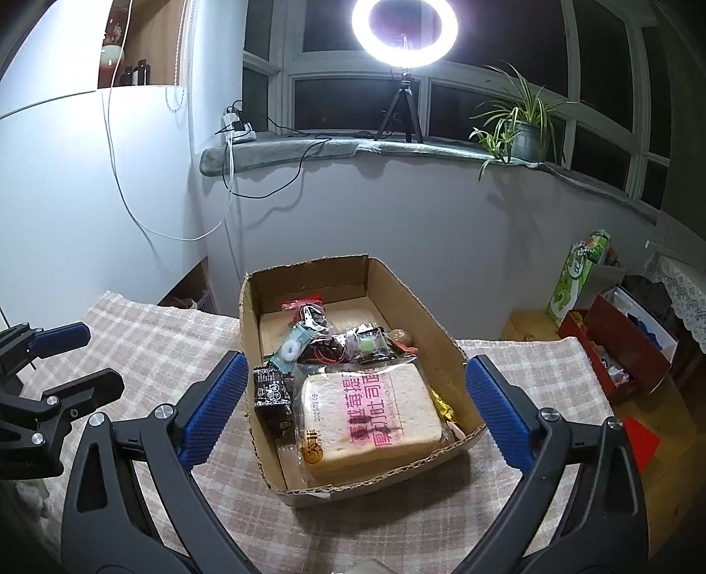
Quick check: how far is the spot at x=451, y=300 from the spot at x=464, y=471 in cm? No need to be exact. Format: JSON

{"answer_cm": 62}

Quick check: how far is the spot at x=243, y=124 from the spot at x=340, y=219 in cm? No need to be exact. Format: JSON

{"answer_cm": 46}

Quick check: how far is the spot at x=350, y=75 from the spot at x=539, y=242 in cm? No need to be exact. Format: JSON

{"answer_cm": 114}

